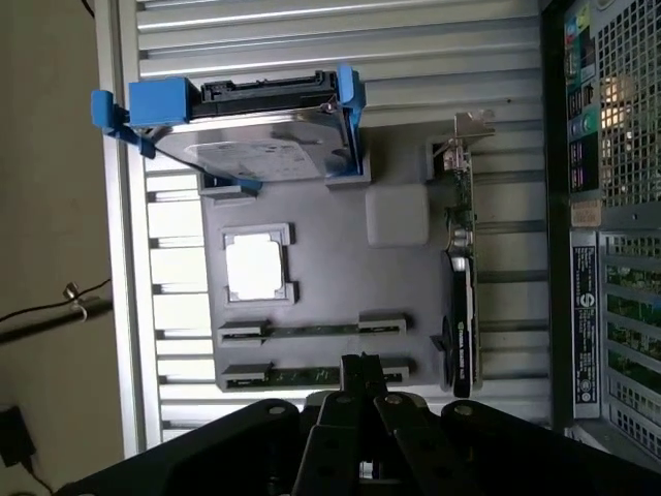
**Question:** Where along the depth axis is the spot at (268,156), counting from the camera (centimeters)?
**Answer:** about 23.9 centimeters

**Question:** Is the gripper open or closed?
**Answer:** It looks closed.

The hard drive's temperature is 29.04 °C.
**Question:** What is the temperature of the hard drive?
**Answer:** The hard drive's temperature is 29.04 °C.

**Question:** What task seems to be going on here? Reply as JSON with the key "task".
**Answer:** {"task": "handling computer parts held in a grey tray, next to an open-looking computer case"}

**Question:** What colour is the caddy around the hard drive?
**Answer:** The caddy around the hard drive is blue.

